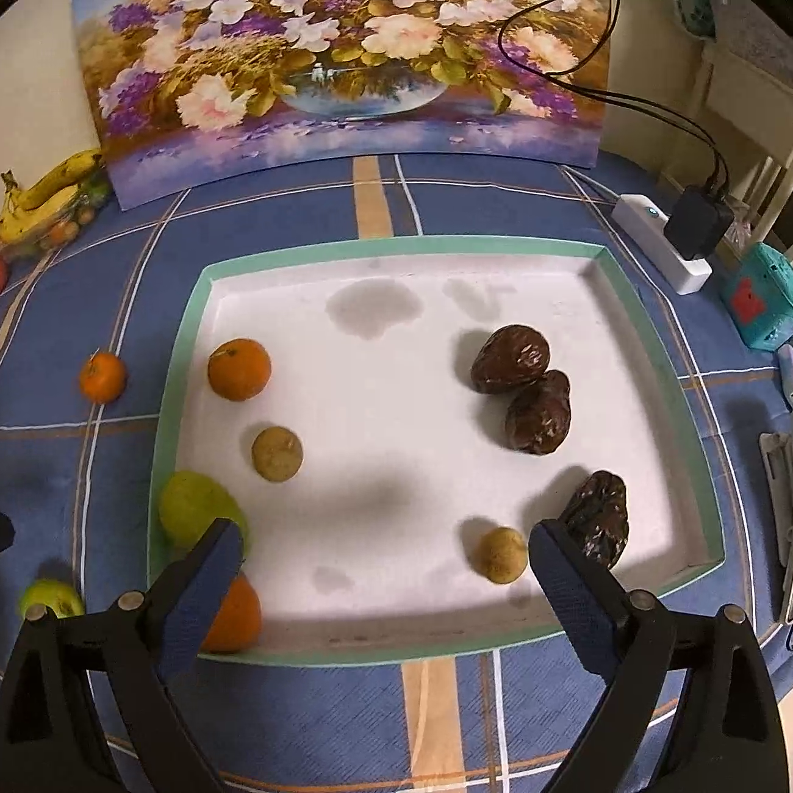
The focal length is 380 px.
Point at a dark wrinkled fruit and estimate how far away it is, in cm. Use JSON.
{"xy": [515, 356], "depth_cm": 18.0}
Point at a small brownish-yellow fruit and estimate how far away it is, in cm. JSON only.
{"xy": [501, 557], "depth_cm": 14.8}
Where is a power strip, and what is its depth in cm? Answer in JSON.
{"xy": [640, 218], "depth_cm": 25.5}
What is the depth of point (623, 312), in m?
0.215
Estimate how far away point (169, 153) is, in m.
0.285
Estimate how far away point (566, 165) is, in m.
0.331
